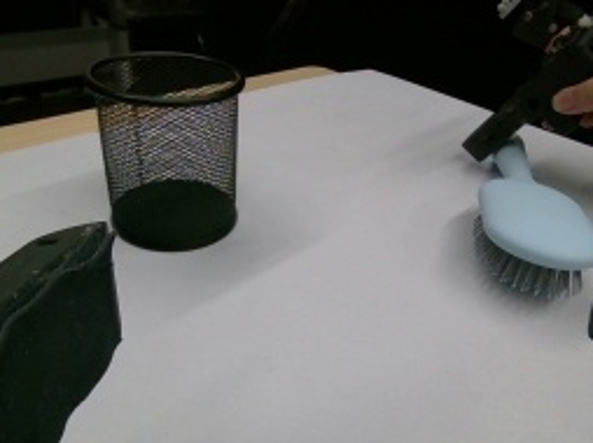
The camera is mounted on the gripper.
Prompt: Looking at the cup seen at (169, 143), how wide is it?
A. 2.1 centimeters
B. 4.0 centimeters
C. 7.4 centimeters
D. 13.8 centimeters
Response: C.

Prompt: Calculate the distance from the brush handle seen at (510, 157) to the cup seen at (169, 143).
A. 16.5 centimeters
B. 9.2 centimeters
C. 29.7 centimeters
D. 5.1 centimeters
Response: C.

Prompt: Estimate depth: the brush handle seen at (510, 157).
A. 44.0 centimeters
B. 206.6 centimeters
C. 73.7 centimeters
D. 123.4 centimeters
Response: A.

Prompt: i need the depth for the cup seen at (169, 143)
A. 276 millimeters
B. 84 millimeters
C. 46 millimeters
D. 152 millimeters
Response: A.

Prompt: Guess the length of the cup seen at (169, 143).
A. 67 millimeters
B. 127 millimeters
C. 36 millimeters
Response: B.

